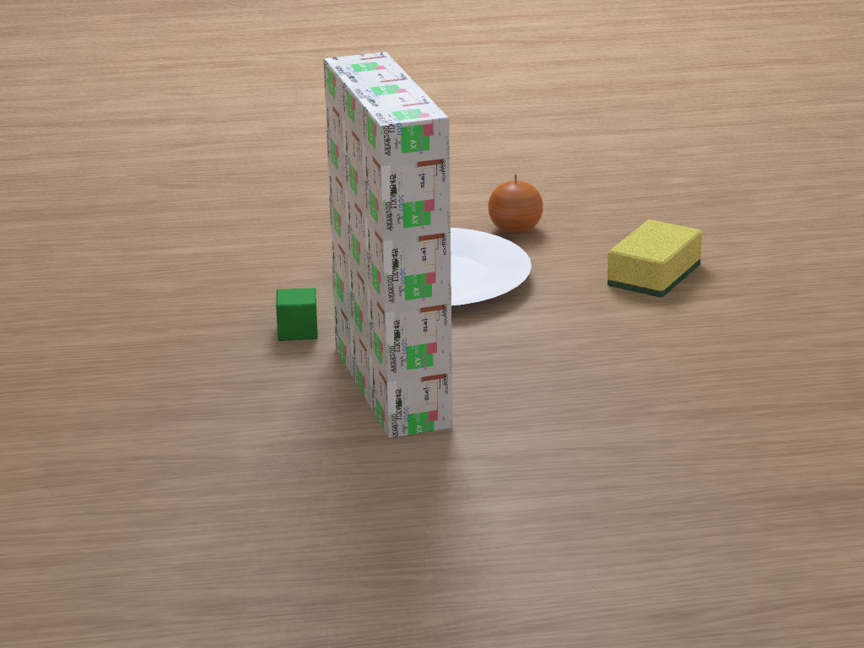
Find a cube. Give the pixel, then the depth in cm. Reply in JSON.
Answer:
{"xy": [296, 314], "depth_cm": 185.5}

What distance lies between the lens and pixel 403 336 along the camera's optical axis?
1.646 metres

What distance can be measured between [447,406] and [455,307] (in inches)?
10.16

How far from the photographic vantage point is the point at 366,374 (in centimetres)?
173.5

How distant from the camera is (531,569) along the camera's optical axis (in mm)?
1493

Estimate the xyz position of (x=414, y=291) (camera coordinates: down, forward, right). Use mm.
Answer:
(-28, 1631, -15)

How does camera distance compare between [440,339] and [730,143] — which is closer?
[440,339]

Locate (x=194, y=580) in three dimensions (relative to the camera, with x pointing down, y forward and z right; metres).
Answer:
(0.203, 1.485, -0.187)

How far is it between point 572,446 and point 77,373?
19.32 inches

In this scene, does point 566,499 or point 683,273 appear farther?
point 683,273

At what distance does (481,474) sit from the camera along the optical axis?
5.337 feet

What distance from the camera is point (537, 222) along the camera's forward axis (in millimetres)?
2090

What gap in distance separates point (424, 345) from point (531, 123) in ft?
2.720

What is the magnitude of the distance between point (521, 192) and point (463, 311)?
0.211 metres

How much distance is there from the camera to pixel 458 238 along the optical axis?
2.060 metres

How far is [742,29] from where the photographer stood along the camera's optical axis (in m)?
2.781

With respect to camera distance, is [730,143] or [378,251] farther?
[730,143]

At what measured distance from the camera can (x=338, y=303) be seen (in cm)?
180.7
